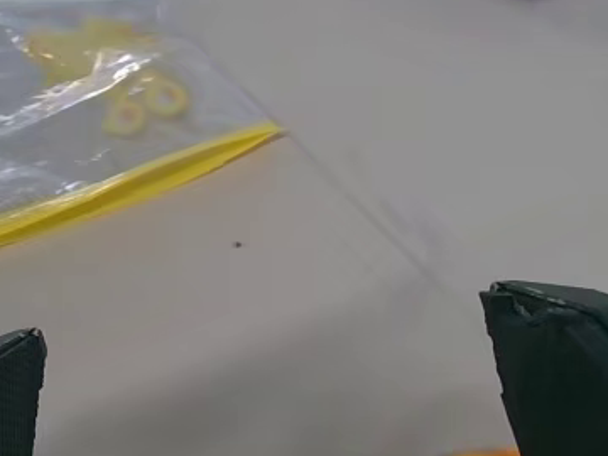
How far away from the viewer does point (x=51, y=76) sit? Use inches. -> Roughly 11.4 in.
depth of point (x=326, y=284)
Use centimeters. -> Roughly 26.6 cm.
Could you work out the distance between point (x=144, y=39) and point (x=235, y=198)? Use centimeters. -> Roughly 10.5 cm.
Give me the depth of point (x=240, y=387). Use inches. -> Roughly 8.7 in.
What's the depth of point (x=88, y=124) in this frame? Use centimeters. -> Roughly 28.0 cm.
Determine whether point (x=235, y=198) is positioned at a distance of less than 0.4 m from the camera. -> Yes.
